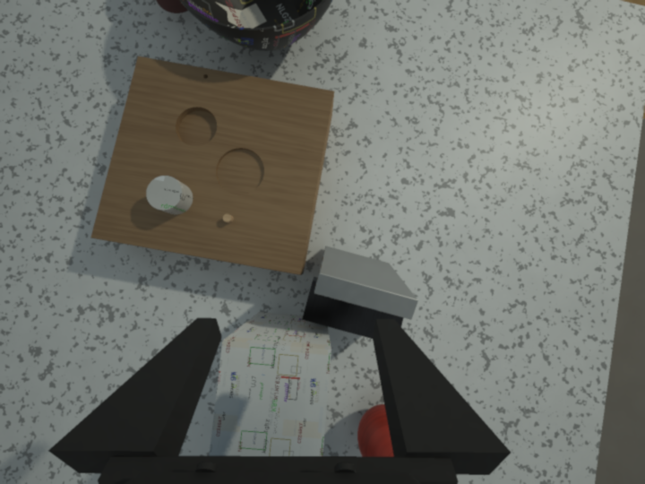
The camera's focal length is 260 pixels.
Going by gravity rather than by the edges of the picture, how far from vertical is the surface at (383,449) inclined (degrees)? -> 65
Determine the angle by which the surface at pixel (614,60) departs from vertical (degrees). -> 90
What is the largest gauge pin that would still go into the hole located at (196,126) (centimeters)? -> 4
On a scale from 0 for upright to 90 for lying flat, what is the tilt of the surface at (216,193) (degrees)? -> 90
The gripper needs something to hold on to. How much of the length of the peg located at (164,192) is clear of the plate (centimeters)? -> 2
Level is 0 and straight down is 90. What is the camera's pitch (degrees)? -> 85
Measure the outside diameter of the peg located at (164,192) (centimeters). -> 3
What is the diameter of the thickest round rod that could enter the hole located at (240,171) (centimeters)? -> 5
